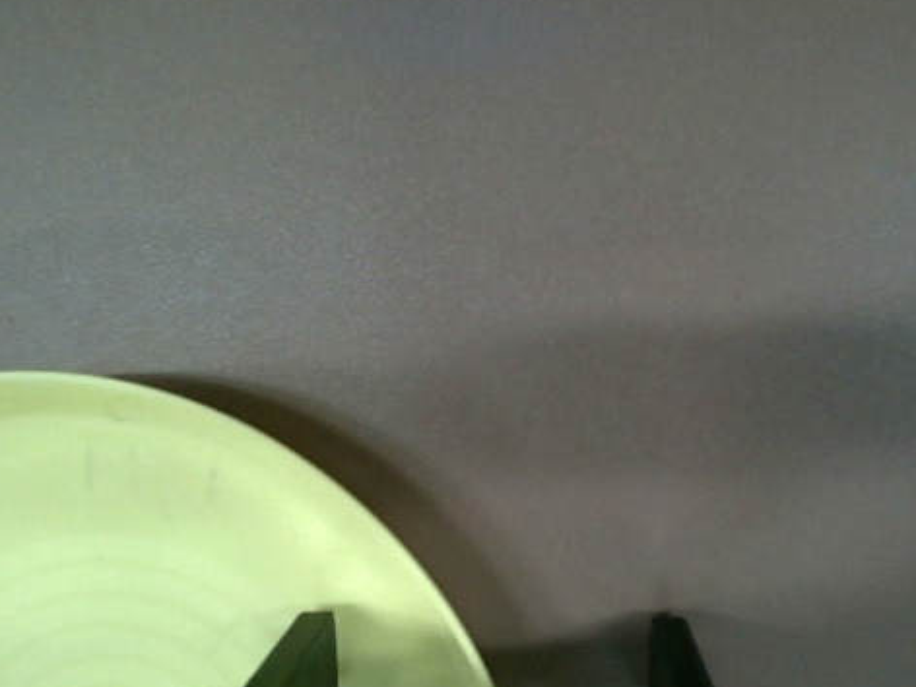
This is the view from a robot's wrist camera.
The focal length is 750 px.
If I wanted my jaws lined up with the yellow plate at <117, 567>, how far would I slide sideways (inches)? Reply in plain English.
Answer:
Laterally, the yellow plate at <117, 567> lies away from the gripper tips by 3.0 in to the left.
